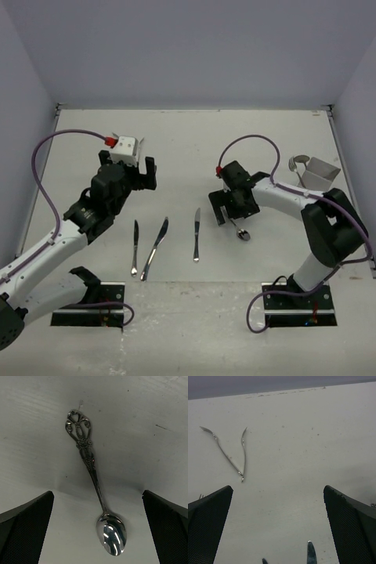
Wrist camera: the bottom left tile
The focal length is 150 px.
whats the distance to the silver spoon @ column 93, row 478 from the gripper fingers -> approximately 1.4 cm
